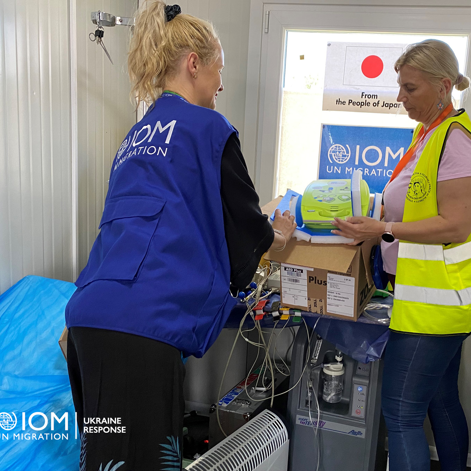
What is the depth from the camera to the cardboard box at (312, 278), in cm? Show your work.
Edges: (263, 257), (370, 270)
Real span across the view ≈ 36.5 cm
Apparent span = √((370 − 263)² + (270 − 257)²) = 108 px
Focal length ≈ 460 px
Depth = focal length × real span ÷ apparent span = 460 × 36.5 ÷ 108 = 155.5 cm
